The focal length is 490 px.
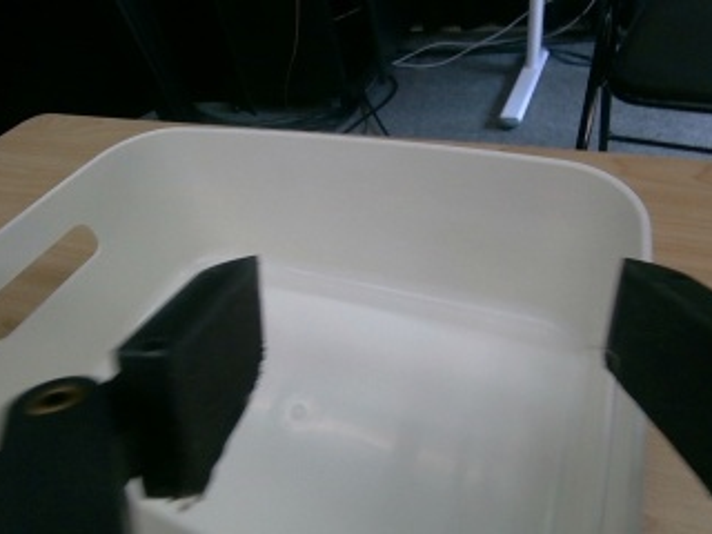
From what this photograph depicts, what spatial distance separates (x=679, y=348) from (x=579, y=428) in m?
0.15

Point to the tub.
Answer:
(361, 210)

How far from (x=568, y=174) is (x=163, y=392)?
0.585 feet

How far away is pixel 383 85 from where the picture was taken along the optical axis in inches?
70.71

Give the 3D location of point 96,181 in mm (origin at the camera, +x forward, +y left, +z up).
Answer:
(271, 140, 47)

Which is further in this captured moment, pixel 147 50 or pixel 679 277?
pixel 147 50

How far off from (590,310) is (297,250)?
171 mm

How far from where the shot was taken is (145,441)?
0.226 ft

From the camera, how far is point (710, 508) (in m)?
0.18

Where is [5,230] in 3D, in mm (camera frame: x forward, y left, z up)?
(236, 164, 17)

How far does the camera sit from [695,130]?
4.141 feet

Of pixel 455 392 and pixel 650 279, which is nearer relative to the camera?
pixel 650 279

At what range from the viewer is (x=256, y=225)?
30.4 centimetres

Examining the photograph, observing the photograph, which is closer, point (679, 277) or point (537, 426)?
point (679, 277)

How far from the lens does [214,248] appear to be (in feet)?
1.08

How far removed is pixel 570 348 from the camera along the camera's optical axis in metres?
0.24

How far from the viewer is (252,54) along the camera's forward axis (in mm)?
1416

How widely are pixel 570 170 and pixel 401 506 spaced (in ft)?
0.52
